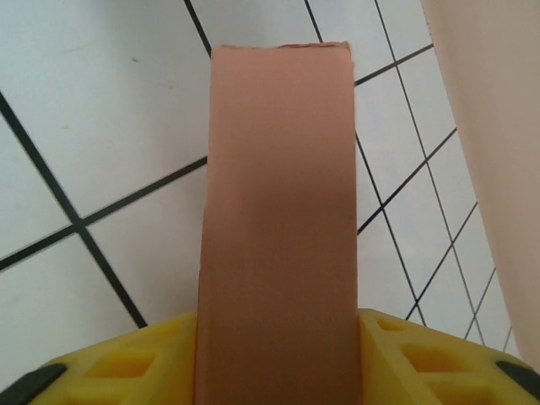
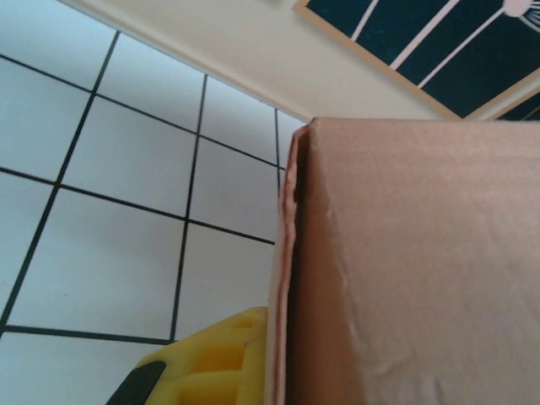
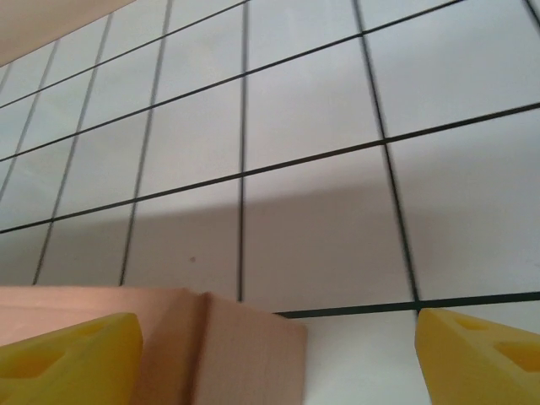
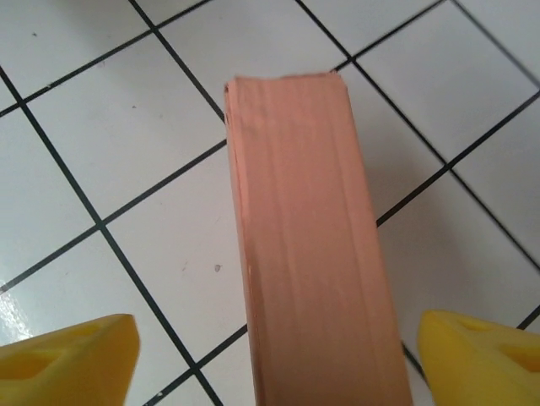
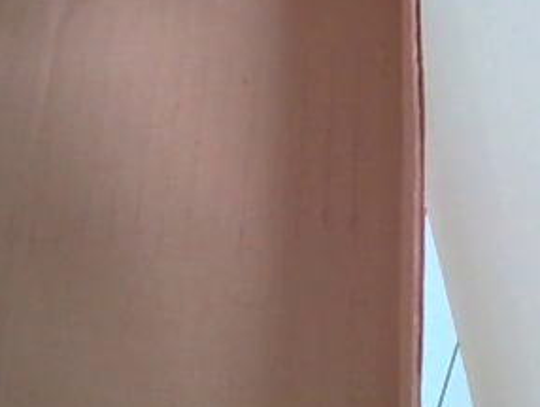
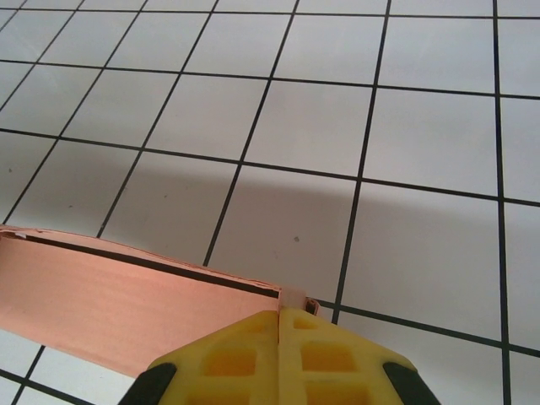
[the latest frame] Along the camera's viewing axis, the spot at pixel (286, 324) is 8 cm out.
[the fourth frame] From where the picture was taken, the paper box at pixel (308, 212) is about 10 cm away.
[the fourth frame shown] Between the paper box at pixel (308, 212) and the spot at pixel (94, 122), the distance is 18 cm.
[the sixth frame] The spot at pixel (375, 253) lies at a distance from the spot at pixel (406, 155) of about 9 cm.
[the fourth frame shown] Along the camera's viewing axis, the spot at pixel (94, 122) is 21 cm out.
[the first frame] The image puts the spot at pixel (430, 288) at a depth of 32 cm.
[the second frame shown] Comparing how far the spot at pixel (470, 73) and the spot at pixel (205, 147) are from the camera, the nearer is the spot at pixel (205, 147).
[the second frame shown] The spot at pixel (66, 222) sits 23 cm from the camera.
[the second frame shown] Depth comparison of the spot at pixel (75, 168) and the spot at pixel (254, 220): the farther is the spot at pixel (254, 220).
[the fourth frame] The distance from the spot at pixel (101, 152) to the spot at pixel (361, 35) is 20 cm.
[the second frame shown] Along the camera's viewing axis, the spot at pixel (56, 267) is 22 cm out.
